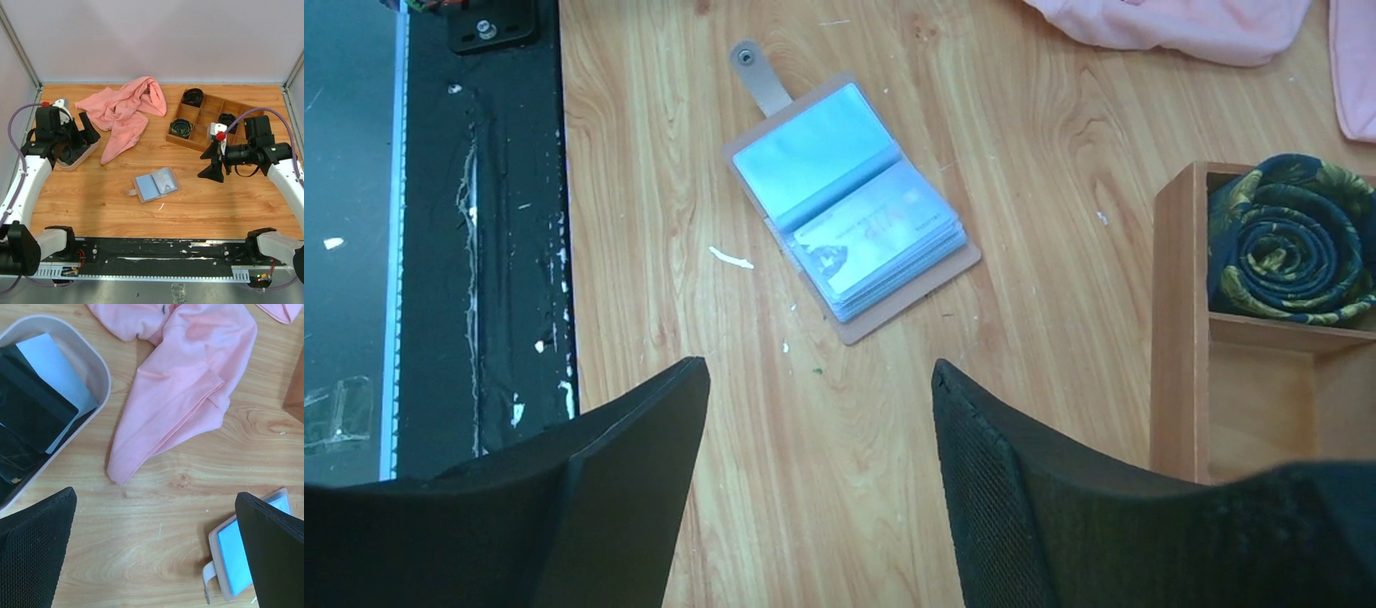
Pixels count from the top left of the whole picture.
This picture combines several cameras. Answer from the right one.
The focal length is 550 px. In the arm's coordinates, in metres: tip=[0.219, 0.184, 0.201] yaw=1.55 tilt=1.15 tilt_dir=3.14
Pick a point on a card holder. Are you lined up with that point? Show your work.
Card holder: at (851, 209)
Where the gripper would land if it went straight down: (840, 419)
Offset right in the image ≈ 0.007 m
Offset up in the image ≈ 0.128 m
Image right, in the arm's axes = (cos(yaw), sin(yaw)) = (cos(1.55), sin(1.55)) = (0.021, 1.000)
Image up, in the arm's axes = (-sin(yaw), cos(yaw)) = (-1.000, 0.021)
Move = offset right · image right + offset up · image up = 0.007 · (0.021, 1.000) + 0.128 · (-1.000, 0.021) = (-0.128, 0.010) m
New position = tip + move = (0.219, 0.184) + (-0.128, 0.010) = (0.091, 0.194) m
Length of the move = √((-0.128)² + 0.010²) = 0.128 m
Lined up (within 0.02 m)? 0.128 ≥ 0.02, so no
